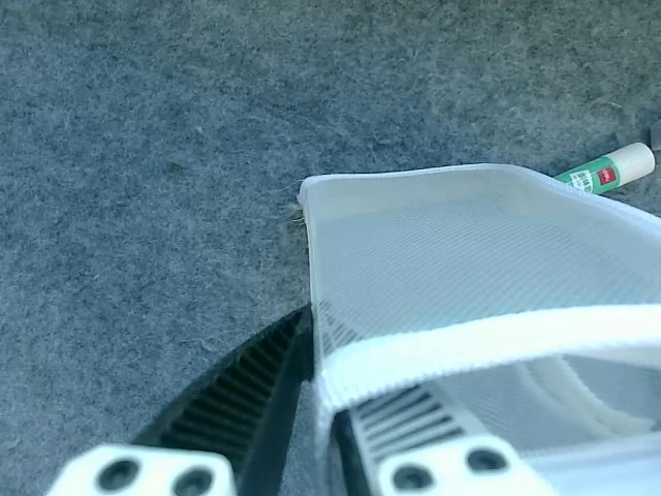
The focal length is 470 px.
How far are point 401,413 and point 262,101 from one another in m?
0.242

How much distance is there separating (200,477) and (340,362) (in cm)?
3.8

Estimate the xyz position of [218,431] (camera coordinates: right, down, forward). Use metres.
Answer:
(-0.021, 0.034, 0.088)

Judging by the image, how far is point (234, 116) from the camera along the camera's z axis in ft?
0.957

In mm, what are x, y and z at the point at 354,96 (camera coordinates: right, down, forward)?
(15, -94, 288)

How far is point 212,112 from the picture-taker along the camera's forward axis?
0.293 m

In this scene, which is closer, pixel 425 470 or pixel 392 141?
pixel 425 470

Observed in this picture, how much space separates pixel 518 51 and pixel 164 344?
0.912 ft

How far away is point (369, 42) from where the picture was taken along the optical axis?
0.291m

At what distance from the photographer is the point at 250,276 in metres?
0.282

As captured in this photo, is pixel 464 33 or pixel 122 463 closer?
pixel 122 463

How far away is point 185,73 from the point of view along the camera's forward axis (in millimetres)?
297

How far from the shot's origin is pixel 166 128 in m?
0.294

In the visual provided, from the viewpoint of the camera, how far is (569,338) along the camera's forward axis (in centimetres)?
10.1

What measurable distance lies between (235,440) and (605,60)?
30.5 centimetres

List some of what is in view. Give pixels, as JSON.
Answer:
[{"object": "pouch", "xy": [434, 238]}]

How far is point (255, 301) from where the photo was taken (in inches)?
11.03

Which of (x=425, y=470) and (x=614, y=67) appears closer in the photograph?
(x=425, y=470)
